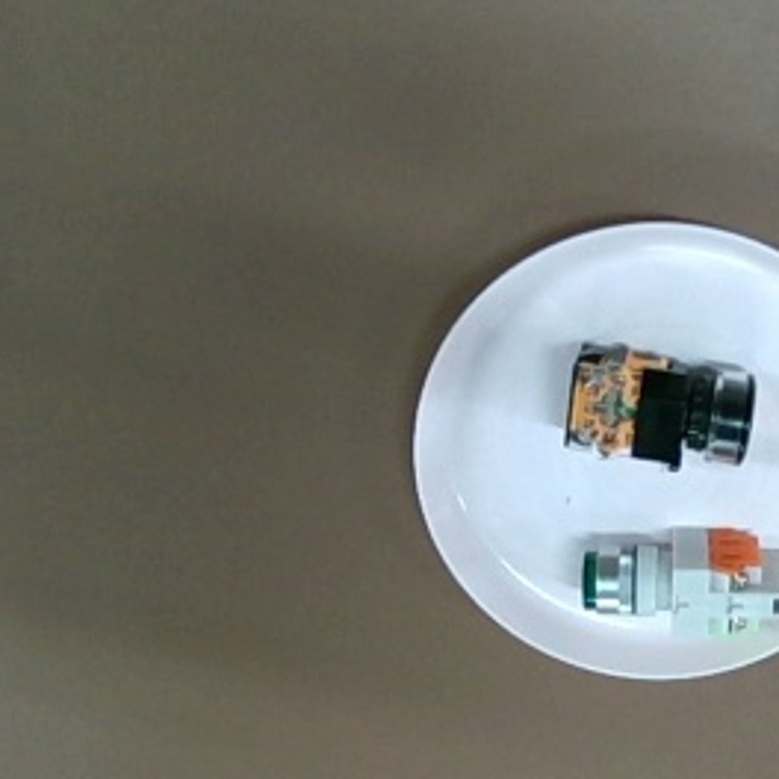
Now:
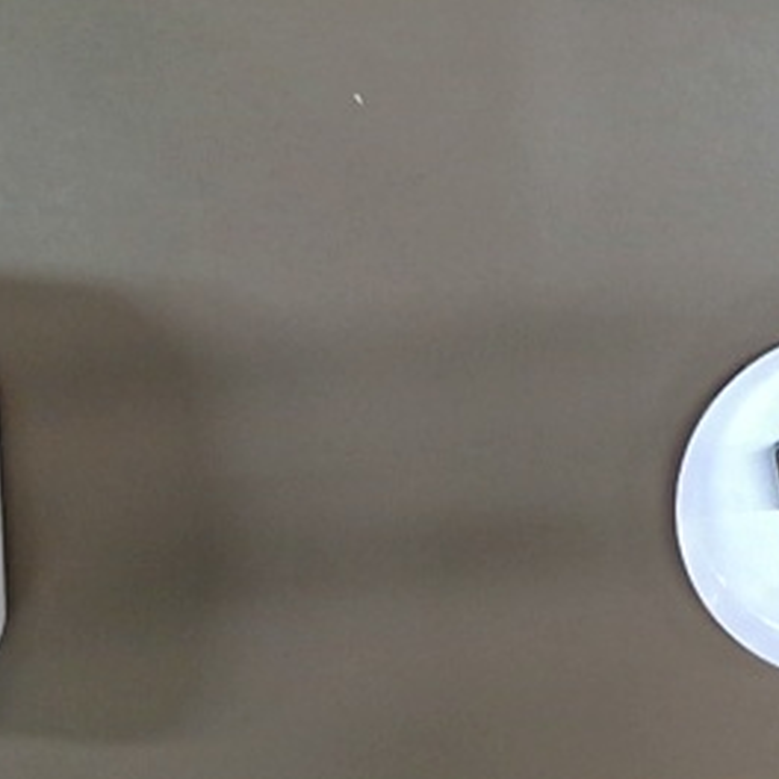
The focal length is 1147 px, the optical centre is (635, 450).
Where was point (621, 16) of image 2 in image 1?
out of view
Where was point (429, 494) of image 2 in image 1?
[104, 248]
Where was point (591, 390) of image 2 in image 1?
[365, 189]
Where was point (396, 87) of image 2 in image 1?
out of view
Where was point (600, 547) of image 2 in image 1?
[316, 395]
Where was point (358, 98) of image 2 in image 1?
out of view
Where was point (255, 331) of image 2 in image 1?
out of view
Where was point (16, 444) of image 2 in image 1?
out of view
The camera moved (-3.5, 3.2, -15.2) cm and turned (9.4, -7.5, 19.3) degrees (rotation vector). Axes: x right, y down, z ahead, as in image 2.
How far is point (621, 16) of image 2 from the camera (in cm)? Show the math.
Same point in image 1: out of view, so can't triangulate
Depth ≈ 54.6 cm
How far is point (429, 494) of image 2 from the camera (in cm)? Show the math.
Same point in image 1: (104, 248)
Lens distortion: small
With the camera's turn undone = (104, 248) rotated by (-9.4, 7.5, -19.3) degrees = (272, 592)
Shift in x = 272 - 429 = -157 px
Pixels from centre = 272 - 635 = -363 px
Depth = (focal length × move right - pixels from centre × move ahead) / shift = (1147 × (-3.5) - (-363) × (-15.2)) / (-157) = (-4014.5 - 5517.6) / (-157) = -9532.1 / (-157) = 60.7 cm
